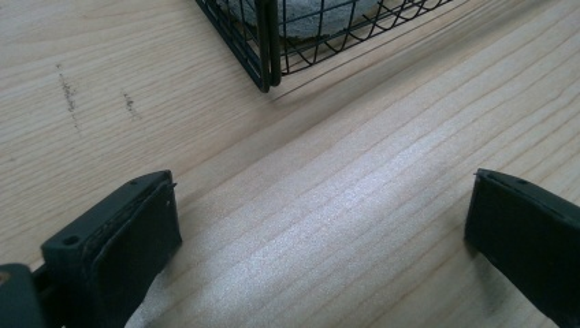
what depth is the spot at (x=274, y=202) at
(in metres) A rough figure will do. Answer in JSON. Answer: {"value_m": 0.10}
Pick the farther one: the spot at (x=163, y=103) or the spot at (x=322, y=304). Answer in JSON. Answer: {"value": "spot at (x=163, y=103)"}
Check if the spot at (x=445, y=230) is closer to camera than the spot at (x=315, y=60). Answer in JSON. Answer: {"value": true}
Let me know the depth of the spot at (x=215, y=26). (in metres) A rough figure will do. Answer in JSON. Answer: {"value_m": 0.14}
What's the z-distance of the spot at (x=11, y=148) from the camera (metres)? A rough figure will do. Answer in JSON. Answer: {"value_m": 0.11}
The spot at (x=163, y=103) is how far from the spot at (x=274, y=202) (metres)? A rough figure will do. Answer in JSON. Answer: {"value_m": 0.07}
